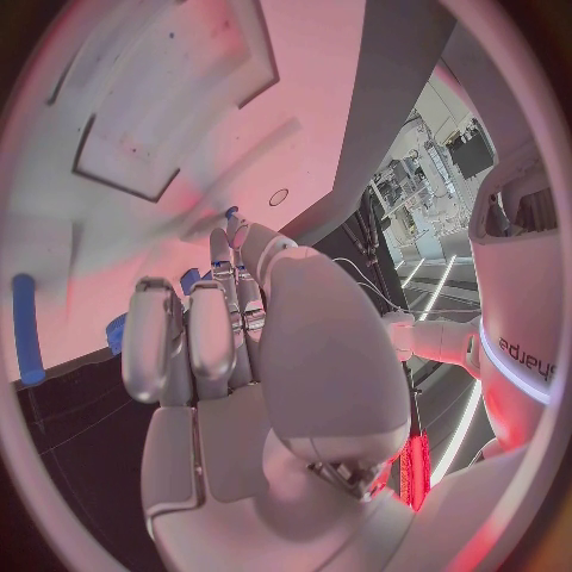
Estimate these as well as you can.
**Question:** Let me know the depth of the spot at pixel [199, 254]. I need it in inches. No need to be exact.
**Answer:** Roughly 6 in.

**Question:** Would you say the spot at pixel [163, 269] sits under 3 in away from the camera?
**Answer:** no

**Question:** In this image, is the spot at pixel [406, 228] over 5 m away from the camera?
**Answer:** no

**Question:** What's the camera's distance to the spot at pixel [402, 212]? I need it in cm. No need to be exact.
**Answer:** About 287 cm from the camera.

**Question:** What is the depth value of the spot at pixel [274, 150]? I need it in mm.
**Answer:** Its depth is about 97 mm.

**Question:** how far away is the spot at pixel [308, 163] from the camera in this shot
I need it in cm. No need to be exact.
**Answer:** Its depth is about 13 cm.

